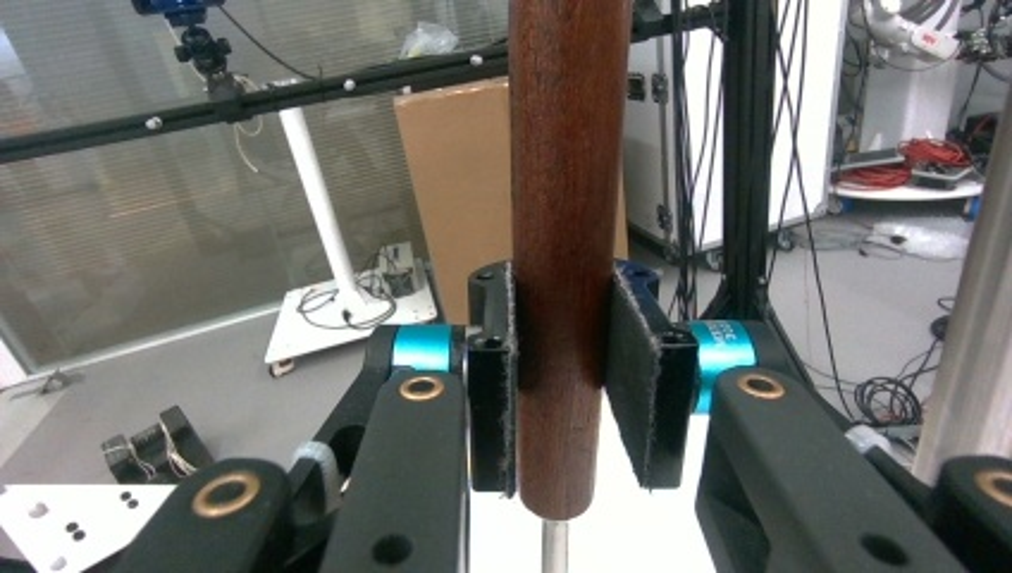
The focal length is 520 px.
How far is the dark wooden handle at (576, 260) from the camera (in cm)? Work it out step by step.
Physical span ≈ 1.7 cm
Endpoints: (514, 260), (612, 260)
Span in pixels = 612 - 514 = 98 px
Distance = focal length * physical span / span in pixels = 520 * 1.7 / 98 = 9.0 cm
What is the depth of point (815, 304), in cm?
186.8
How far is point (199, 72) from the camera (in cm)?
86.9
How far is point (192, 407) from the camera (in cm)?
187.6
